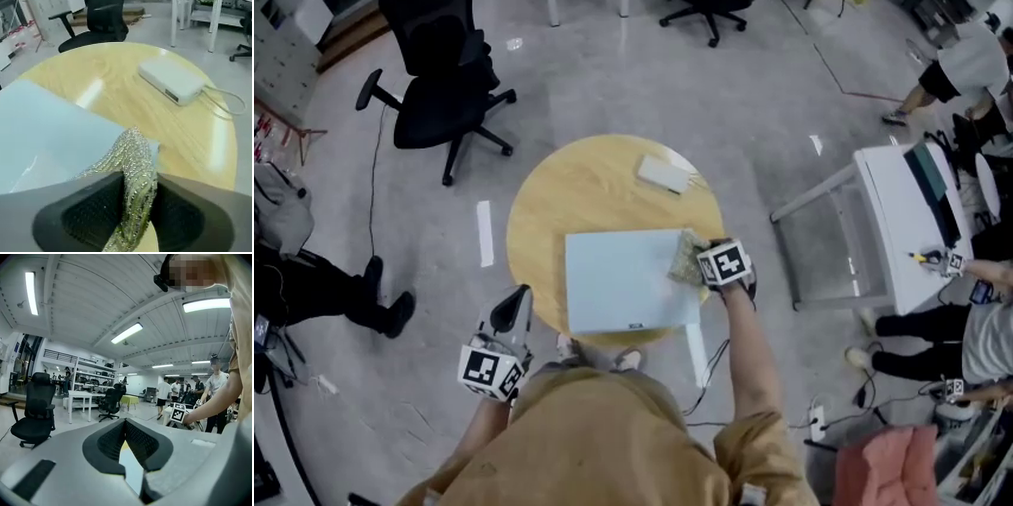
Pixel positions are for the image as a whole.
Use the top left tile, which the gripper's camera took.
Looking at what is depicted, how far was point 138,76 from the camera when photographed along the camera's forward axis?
1.076 feet

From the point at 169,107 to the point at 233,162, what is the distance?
0.142 meters

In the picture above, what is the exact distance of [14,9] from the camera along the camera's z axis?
7.775 ft

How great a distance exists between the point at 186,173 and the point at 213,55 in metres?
2.001

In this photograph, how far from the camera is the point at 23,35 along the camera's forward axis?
2.330m

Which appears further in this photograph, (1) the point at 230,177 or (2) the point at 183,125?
(2) the point at 183,125

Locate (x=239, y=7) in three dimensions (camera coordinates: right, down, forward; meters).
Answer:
(2.388, -2.392, 1.899)

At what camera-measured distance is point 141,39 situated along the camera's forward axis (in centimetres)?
209.0

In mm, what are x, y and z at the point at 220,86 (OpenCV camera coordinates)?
(960, -376, 1275)

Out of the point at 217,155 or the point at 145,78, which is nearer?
the point at 217,155

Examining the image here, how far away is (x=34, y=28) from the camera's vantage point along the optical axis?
7.750ft

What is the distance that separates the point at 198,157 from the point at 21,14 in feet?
14.719

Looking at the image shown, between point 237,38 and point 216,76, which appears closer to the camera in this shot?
point 216,76

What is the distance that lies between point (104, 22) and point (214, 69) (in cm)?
134.3

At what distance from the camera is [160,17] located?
8.704 feet

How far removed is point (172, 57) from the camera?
35.8 centimetres

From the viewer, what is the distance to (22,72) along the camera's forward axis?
80.37 inches
